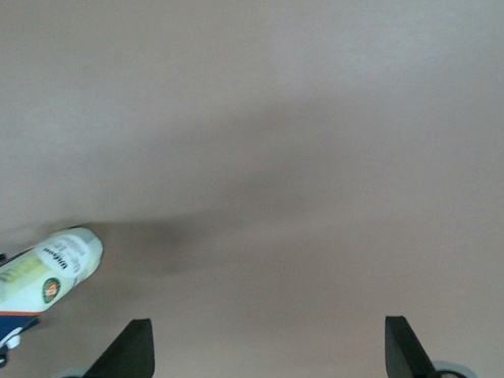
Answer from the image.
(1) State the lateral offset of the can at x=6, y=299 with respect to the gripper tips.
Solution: 27.4 centimetres to the left
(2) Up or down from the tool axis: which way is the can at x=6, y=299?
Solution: down
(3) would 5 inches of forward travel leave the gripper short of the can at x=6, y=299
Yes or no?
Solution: yes
